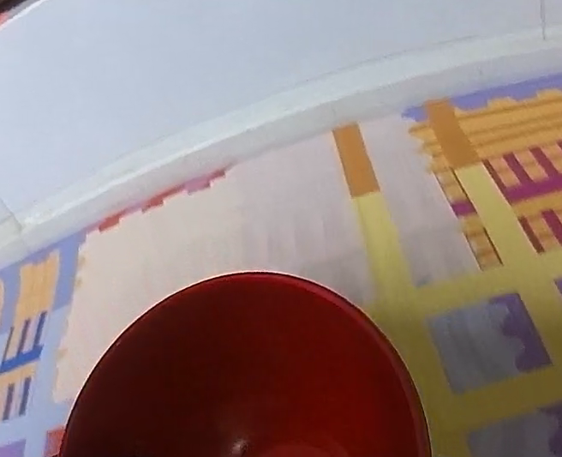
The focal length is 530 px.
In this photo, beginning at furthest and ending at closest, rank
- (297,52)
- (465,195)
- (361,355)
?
(297,52) → (465,195) → (361,355)

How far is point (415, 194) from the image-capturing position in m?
0.399

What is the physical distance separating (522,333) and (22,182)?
1.594 feet

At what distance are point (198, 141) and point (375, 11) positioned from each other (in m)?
0.200

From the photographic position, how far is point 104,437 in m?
0.158

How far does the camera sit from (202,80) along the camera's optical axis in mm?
468

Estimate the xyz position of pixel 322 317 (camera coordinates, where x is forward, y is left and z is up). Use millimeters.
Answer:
(148, -12, -25)

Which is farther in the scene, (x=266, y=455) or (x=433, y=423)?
(x=433, y=423)

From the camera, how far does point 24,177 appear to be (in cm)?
50.5

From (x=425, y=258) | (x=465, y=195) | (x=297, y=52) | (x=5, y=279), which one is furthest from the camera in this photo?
(x=5, y=279)

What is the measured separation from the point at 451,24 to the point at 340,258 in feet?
0.811

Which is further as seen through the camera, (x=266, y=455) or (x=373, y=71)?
(x=373, y=71)

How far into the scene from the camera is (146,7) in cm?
41.9

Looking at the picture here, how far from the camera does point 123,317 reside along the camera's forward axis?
419 mm

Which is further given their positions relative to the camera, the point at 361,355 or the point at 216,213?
the point at 216,213

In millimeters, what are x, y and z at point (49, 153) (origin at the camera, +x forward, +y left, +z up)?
(494, 234, 83)

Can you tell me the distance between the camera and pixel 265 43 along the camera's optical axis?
0.451 meters

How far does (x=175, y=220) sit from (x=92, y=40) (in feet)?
0.604

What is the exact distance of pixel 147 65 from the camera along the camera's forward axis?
45.3 cm

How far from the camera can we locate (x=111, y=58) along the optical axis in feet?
1.459

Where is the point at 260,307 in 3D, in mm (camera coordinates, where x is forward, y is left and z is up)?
(158, 6, -23)

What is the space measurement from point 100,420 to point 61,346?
30.1 cm

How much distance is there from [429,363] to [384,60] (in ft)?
0.977
